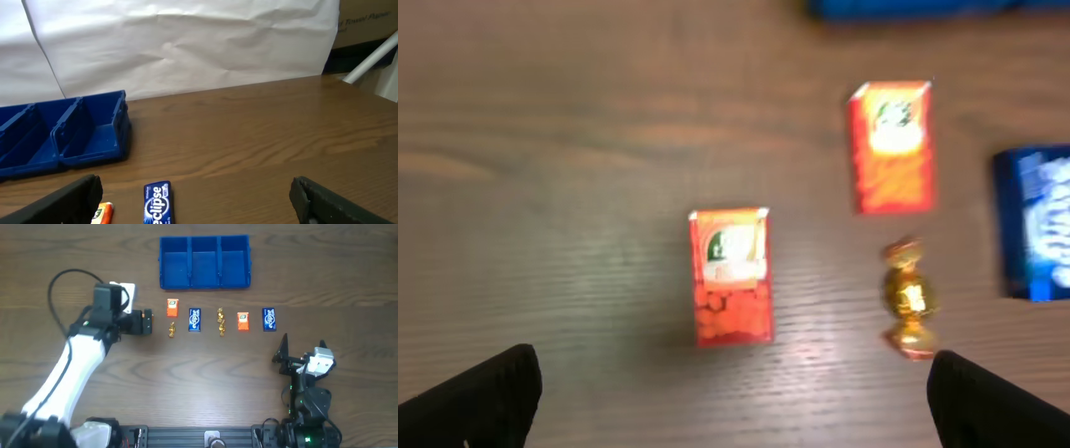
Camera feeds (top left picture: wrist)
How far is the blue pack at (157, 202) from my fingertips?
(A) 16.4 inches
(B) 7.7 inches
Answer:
B
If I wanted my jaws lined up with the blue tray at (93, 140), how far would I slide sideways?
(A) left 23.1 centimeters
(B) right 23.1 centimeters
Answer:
A
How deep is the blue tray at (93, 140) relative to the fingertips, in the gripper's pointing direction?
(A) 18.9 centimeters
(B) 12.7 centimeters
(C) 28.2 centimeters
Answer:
C
